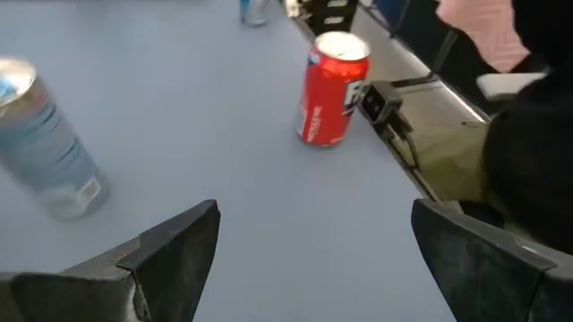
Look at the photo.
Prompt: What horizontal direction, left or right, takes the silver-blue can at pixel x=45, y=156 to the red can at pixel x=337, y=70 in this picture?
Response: right

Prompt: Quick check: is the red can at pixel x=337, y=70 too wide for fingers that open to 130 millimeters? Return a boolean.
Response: false

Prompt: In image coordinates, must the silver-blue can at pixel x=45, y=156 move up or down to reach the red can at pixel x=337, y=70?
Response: up

